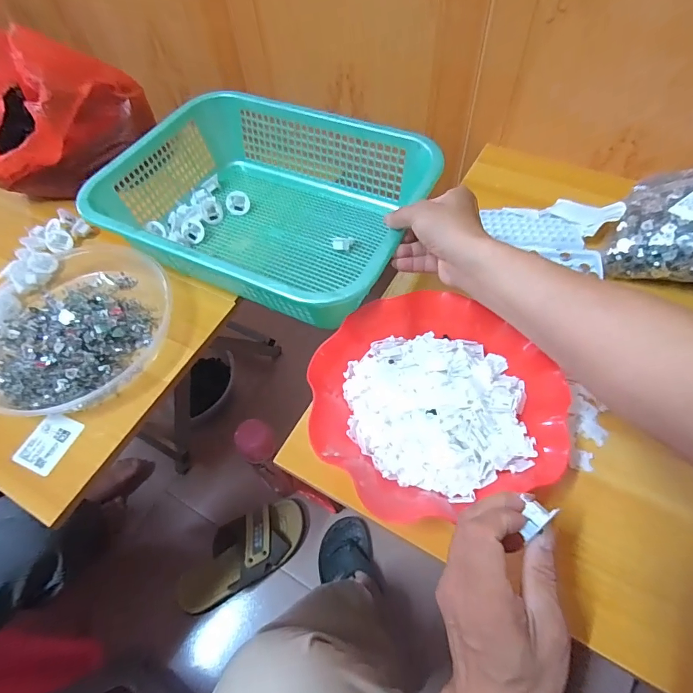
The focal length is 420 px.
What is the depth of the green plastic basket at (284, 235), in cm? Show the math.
Endpoints: (108, 164), (382, 275)
Real size ≈ 38.9 cm
Apparent size = √((382 - 108)² + (275 - 164)²) = 296 px
Depth = focal length × real size / apparent size = 420 × 38.9 / 296 = 55.2 cm
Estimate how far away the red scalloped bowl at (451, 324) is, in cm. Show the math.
Endpoints: (312, 406), (571, 406)
Real size ≈ 25.2 cm
Apparent size = 571 - 312 = 259 px
Depth = focal length × real size / apparent size = 420 × 25.2 / 259 = 40.9 cm
